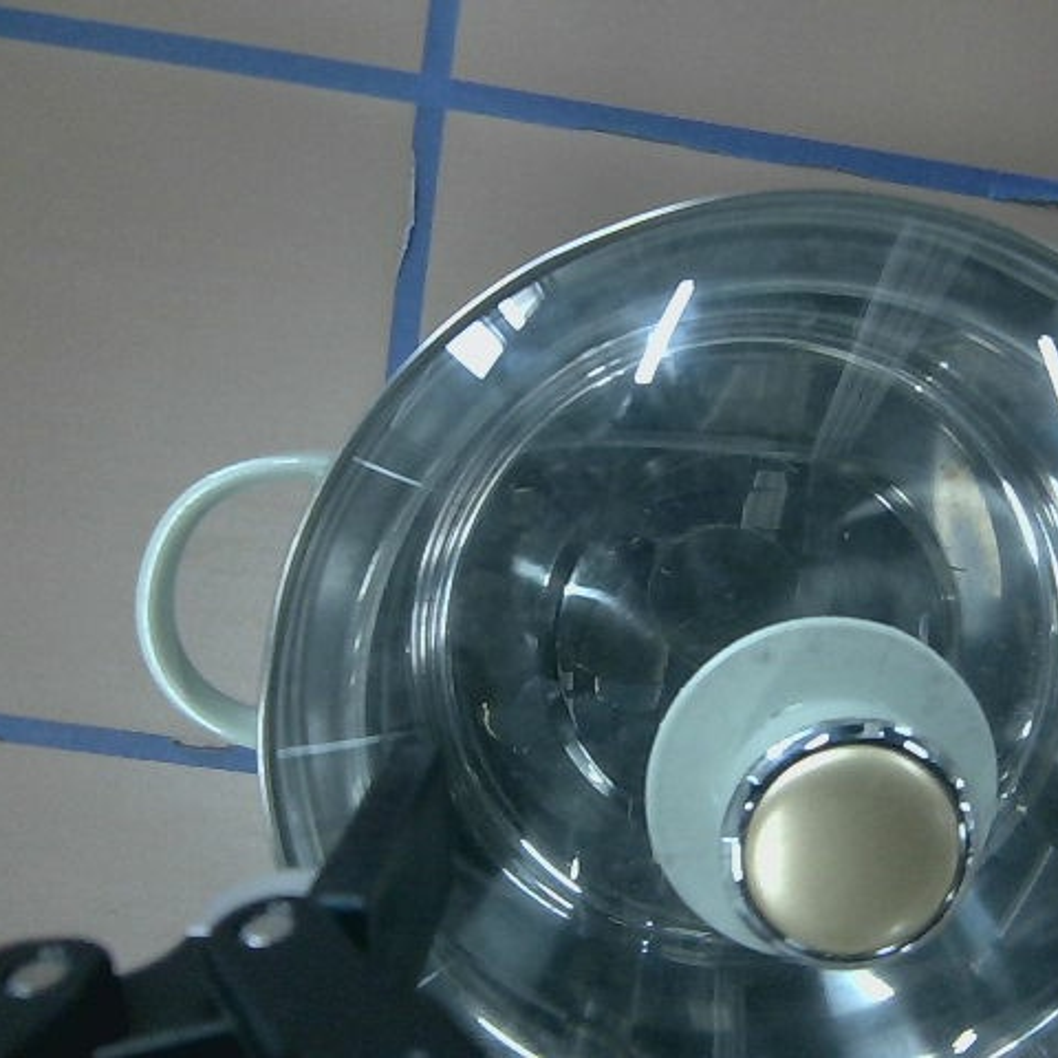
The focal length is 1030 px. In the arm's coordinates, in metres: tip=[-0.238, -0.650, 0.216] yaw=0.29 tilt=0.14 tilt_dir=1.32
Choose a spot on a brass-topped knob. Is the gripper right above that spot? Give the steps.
Brass-topped knob: pixel (849, 827)
Going straight down, the gripper lands at: (737, 732)
Gap right in the image: about 0.017 m
Gap up in the image: about -0.013 m
Image right, in the arm's axes = (cos(yaw), sin(yaw)) = (cos(0.29), sin(0.29)) = (0.958, 0.286)
Image up, in the arm's axes = (-sin(yaw), cos(yaw)) = (-0.286, 0.958)
Move = gap right * image right + gap up * image up = 0.017 * (0.958, 0.286) + (-0.013) * (-0.286, 0.958) = (0.020, -0.008) m
Goal = tip + move = (-0.238, -0.650) + (0.020, -0.008) = (-0.218, -0.658) m
Length of the move = sqrt(0.020^2 + (-0.008)^2) = 0.022 m
Lined up (within 0.02 m)? 0.022 >= 0.02, so no
